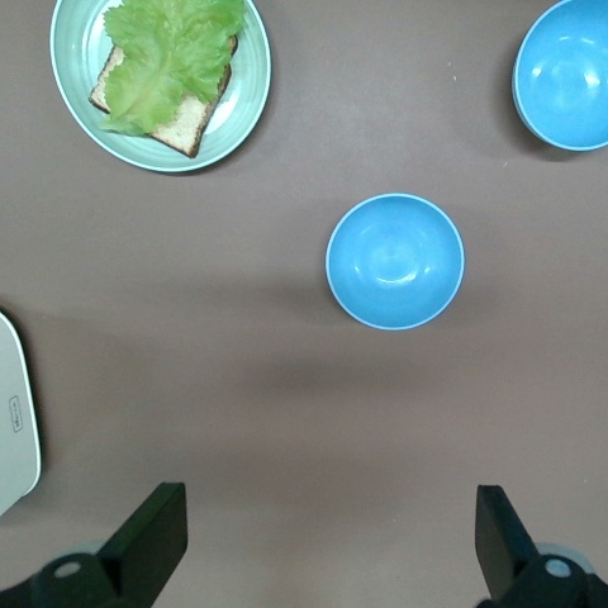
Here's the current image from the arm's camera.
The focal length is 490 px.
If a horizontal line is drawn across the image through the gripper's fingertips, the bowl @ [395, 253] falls above it.
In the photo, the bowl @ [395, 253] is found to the right of the gripper.
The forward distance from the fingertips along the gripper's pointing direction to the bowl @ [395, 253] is 361 millimeters.
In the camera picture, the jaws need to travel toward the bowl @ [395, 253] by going up.
